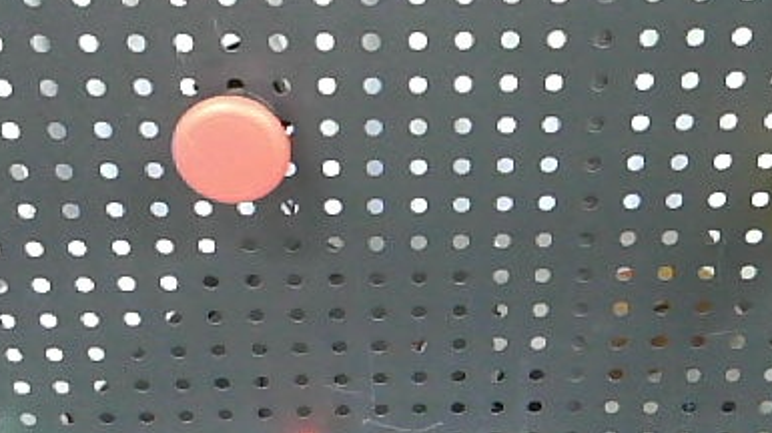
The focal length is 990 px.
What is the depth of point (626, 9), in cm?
33.2
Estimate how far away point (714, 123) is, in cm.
35.1
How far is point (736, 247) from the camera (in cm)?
37.6
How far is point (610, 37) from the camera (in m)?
0.337
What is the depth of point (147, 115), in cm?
34.4
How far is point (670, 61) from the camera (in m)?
0.340
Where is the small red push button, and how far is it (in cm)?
(229, 149), 32.6 cm
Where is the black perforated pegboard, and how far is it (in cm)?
(520, 211), 36.7 cm
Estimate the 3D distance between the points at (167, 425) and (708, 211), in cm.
23.2
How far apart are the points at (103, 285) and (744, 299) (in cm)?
24.8
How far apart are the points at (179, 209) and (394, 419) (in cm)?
12.5
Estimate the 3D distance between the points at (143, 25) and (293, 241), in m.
0.095
